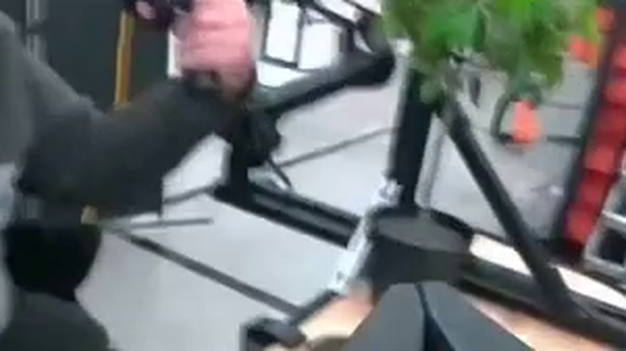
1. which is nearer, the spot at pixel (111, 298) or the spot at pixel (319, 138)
the spot at pixel (111, 298)
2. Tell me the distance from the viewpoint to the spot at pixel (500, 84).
59 centimeters
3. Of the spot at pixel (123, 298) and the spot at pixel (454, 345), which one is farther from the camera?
the spot at pixel (123, 298)
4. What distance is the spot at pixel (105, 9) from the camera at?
209 centimeters
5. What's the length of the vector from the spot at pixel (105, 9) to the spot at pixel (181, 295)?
91 centimeters
